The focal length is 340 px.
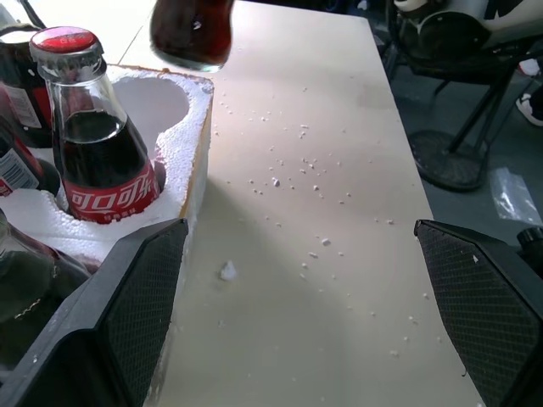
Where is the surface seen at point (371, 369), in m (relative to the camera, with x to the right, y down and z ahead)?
(0.073, 0.121, 0.243)

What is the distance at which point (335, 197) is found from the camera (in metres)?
0.347

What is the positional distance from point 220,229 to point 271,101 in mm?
216

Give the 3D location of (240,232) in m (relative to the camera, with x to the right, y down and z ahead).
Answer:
(-0.027, 0.026, 0.304)

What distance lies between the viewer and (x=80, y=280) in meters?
0.141

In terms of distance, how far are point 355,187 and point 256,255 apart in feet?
0.456

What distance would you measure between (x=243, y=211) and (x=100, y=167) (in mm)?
162

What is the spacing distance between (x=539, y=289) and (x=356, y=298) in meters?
0.224

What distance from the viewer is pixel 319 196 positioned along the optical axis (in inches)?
13.58

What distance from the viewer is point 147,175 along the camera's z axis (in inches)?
7.77

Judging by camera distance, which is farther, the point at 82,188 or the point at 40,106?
the point at 40,106

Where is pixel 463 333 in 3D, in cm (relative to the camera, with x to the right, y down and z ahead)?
(4.6, 3.1, 7.8)

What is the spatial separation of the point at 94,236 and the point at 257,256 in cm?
14.1

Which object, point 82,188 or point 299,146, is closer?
point 82,188

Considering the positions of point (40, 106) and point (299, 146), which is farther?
point (299, 146)

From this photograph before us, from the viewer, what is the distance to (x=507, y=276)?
6.6 cm

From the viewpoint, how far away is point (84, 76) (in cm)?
14.5

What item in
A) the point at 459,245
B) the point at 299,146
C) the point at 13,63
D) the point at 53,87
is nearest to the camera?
the point at 459,245

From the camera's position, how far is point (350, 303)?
0.896 ft

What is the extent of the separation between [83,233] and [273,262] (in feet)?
0.503

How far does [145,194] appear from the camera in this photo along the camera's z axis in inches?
7.80

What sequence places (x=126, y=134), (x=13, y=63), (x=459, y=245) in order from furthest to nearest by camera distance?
(x=13, y=63) > (x=126, y=134) > (x=459, y=245)

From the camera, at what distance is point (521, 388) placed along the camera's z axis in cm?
6.2
